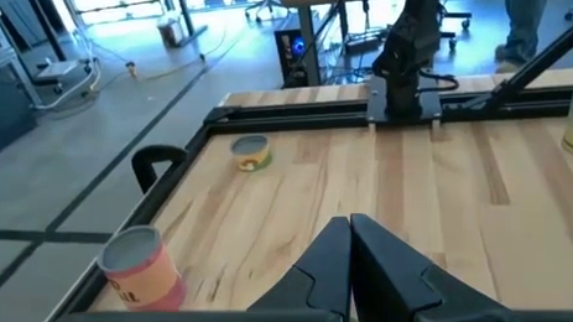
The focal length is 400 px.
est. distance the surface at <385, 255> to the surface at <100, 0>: 215.8 in
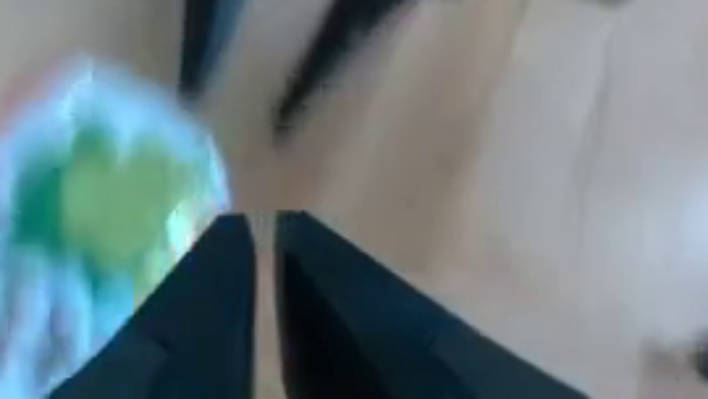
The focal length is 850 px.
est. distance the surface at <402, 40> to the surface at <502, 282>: 3.9 in
